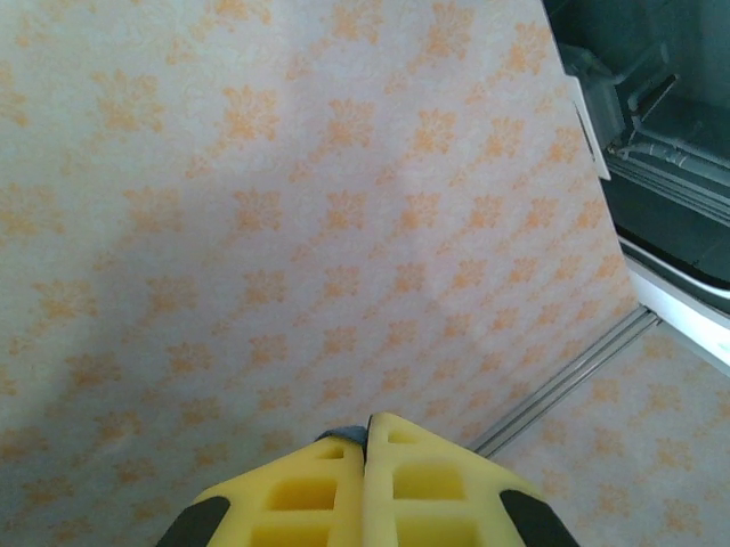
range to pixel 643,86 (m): 2.802
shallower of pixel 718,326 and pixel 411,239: pixel 411,239
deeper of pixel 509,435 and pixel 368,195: pixel 509,435
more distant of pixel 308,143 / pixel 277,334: pixel 277,334
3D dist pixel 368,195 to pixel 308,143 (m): 0.092
